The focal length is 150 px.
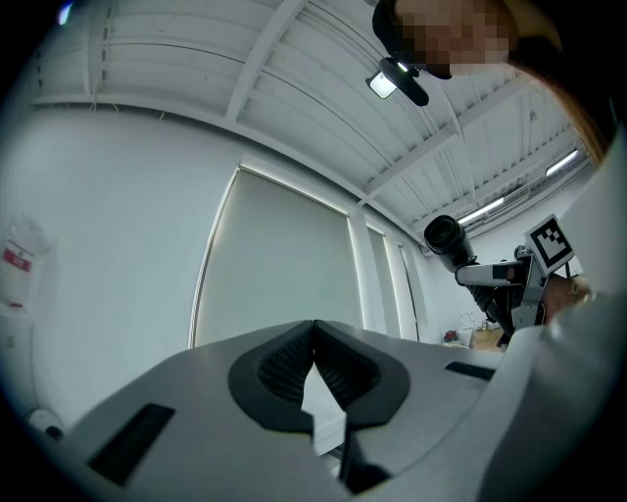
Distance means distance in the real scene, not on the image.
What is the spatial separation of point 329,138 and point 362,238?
1.369 meters

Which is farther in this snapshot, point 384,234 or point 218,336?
point 384,234

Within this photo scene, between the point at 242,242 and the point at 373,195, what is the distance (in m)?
1.956

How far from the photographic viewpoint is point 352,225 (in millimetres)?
2179

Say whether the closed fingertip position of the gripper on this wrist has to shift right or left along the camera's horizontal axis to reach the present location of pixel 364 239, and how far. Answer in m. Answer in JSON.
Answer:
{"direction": "right", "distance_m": 0.716}

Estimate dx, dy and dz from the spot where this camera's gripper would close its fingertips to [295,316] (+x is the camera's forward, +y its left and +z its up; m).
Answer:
(1.039, 0.161, -0.489)

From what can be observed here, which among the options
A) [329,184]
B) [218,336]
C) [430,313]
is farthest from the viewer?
[430,313]

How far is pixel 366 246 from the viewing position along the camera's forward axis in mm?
1991

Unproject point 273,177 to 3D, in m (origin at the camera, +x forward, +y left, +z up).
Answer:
(1.556, 0.457, 0.825)

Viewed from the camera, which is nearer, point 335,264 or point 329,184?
point 335,264

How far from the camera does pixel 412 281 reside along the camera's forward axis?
9.462 feet

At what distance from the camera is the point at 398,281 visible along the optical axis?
7.926 feet

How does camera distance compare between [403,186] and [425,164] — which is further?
[403,186]

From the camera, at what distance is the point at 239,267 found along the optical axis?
1041 mm

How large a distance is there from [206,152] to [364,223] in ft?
7.124

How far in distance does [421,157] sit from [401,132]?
1.361 feet

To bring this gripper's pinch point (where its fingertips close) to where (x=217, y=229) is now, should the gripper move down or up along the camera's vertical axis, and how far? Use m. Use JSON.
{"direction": "up", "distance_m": 0.212}

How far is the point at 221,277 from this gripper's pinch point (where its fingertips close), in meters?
1.060

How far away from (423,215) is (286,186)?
120.85 inches

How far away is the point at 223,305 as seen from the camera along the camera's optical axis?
86.8cm

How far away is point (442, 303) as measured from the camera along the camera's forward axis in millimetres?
3346

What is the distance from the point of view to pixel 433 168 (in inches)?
70.15

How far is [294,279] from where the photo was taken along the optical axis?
1286 mm

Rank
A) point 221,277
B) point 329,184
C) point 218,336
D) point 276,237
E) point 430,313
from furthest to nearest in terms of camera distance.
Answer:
point 430,313
point 329,184
point 276,237
point 221,277
point 218,336

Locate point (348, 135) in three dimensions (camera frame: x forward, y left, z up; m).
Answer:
(1.460, -0.403, 1.347)

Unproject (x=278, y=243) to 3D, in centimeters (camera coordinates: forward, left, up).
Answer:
(133.5, 32.4, 6.1)

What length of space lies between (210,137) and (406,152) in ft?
7.792
